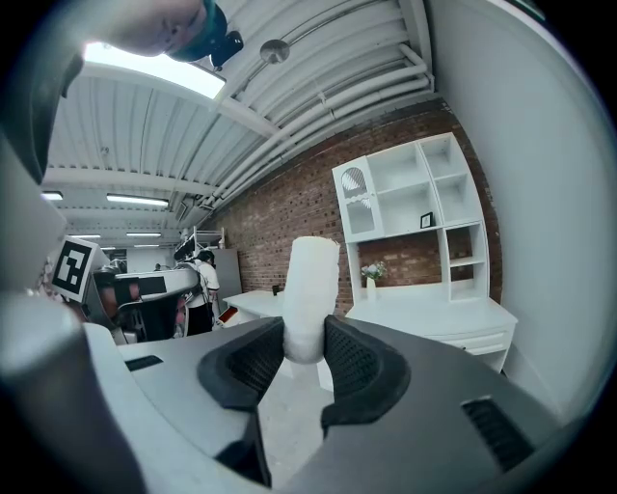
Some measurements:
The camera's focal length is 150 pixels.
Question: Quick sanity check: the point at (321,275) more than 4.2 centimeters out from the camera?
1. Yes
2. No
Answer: 1

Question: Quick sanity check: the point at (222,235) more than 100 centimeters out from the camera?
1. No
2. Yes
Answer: 2

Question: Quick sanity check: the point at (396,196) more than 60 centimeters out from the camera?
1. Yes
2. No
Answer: 1

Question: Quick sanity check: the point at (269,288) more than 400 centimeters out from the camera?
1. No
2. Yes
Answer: 1

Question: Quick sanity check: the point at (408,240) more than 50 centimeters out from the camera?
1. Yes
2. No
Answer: 1

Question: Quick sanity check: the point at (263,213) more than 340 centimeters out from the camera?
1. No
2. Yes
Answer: 1

